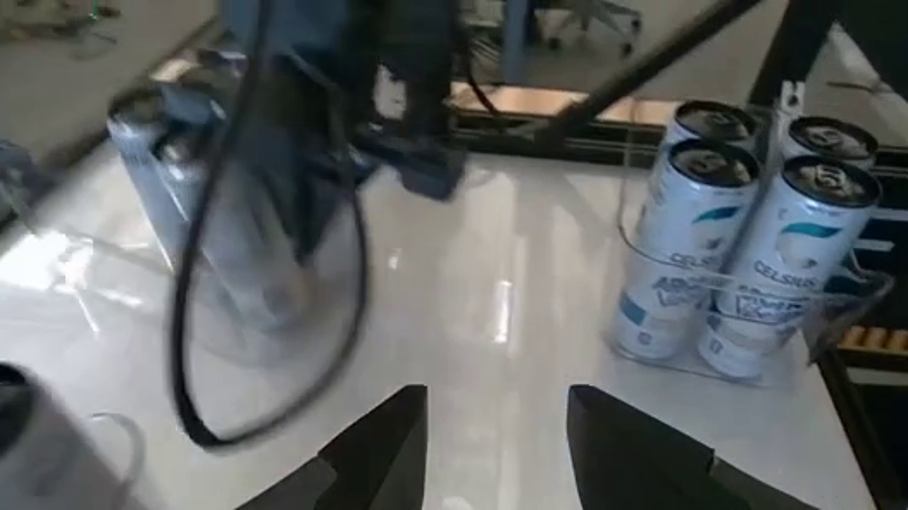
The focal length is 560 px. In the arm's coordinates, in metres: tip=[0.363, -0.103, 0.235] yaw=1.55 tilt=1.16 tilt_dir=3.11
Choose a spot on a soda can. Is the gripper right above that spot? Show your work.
Soda can: at (824, 136)
Going straight down, the gripper lands: below the image
Offset right in the image ≈ 0.233 m
Offset up in the image ≈ 0.276 m
Image right, in the arm's axes = (cos(yaw), sin(yaw)) = (cos(1.55), sin(1.55)) = (0.021, 1.000)
Image up, in the arm's axes = (-sin(yaw), cos(yaw)) = (-1.000, 0.021)
Move = offset right × image right + offset up × image up = 0.233 × (0.021, 1.000) + 0.276 × (-1.000, 0.021) = (-0.271, 0.239) m
New position = tip + move = (0.363, -0.103) + (-0.271, 0.239) = (0.092, 0.136) m
Length of the move = √((-0.271)² + 0.239²) = 0.361 m
Lined up (within 0.02 m)? 0.361 ≥ 0.02, so no
